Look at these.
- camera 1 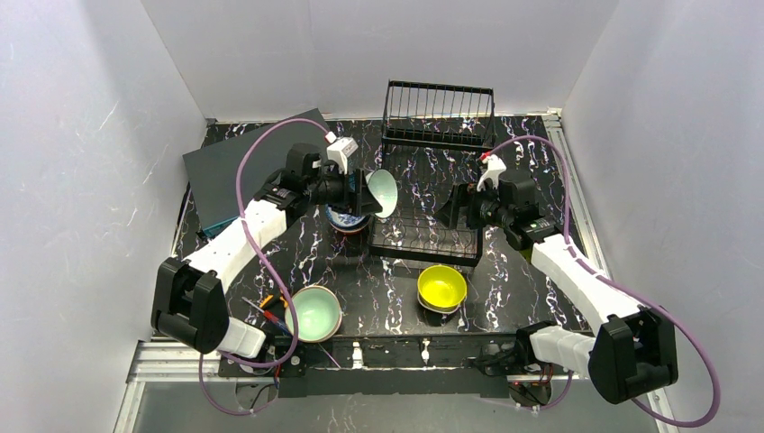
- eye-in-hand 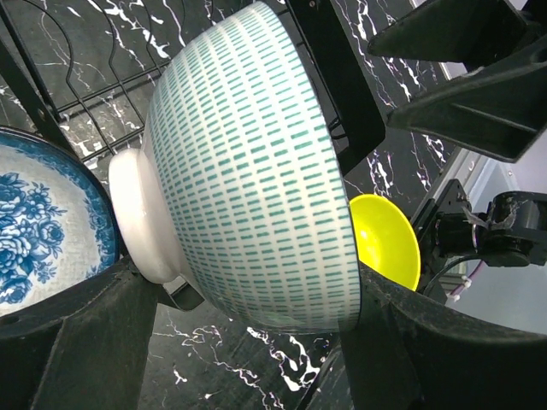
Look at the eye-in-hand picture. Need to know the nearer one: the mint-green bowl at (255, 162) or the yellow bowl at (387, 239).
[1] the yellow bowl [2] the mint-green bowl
2
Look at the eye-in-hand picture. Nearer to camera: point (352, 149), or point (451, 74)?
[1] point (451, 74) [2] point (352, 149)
2
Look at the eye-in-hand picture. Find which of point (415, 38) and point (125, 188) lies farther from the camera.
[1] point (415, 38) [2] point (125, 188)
1
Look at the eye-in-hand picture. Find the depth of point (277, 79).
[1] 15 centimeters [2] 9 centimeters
2
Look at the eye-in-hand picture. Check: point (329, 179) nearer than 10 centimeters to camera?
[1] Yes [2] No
1
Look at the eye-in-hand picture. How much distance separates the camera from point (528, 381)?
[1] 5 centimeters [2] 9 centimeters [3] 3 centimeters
1
